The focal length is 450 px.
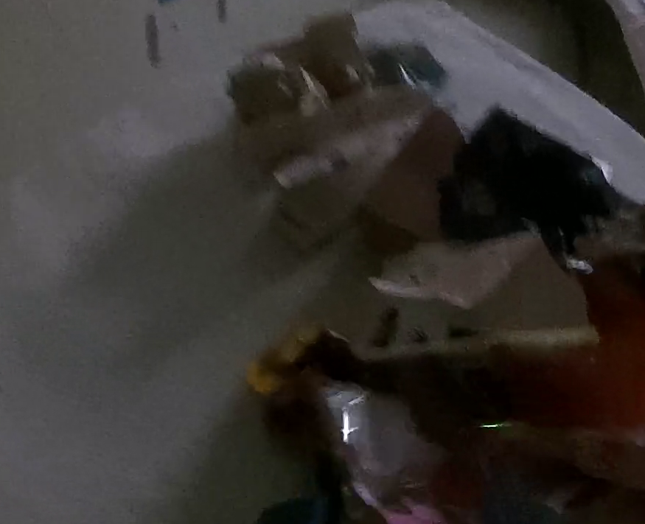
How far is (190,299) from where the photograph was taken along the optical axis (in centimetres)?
20.4

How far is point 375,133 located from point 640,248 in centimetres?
13.2

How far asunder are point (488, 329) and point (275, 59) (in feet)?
0.605

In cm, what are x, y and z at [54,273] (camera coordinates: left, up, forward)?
(14.4, 0.2, 21.2)

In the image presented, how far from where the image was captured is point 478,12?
1.516 meters

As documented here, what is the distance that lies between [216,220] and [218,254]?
0.074 feet

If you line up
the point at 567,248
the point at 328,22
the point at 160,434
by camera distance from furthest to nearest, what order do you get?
1. the point at 328,22
2. the point at 160,434
3. the point at 567,248

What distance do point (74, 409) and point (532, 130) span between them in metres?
0.223

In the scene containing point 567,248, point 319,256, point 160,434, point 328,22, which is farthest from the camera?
point 328,22

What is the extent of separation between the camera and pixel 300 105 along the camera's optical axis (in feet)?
0.708

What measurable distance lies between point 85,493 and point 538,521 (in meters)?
0.168

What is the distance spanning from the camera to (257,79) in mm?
218

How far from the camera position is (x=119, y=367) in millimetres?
183

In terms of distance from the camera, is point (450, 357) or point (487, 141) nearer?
point (450, 357)

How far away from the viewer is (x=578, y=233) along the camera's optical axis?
14.6 centimetres

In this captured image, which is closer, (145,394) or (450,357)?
(450,357)

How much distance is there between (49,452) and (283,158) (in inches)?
6.48

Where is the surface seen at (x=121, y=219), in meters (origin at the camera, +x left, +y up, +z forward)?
(0.111, 0.027, 0.232)

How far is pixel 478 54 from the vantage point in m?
0.360

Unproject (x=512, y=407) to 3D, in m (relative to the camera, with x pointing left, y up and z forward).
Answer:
(-0.059, -0.044, 0.126)

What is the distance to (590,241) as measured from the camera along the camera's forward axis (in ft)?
0.460

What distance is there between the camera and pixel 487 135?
0.566ft

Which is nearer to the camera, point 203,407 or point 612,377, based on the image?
point 612,377
